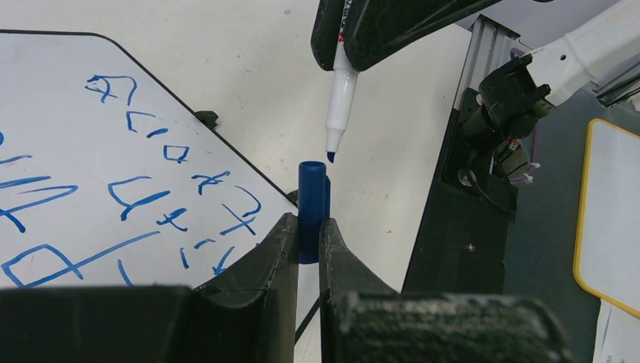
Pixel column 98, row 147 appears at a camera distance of 319 mm.
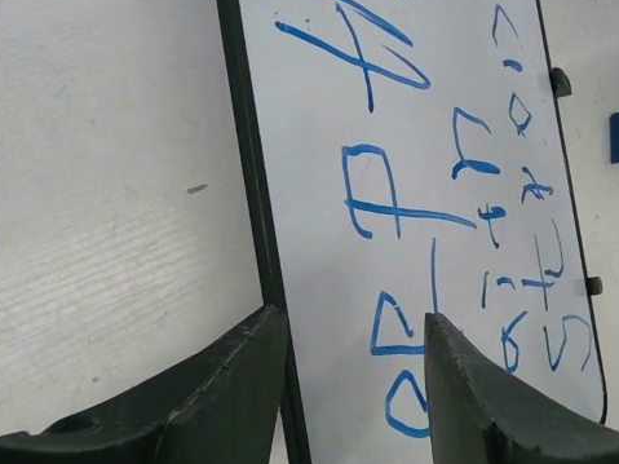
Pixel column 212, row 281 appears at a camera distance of 347 mm.
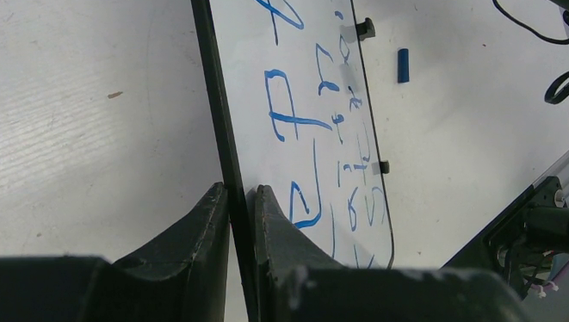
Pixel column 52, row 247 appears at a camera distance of 276 mm.
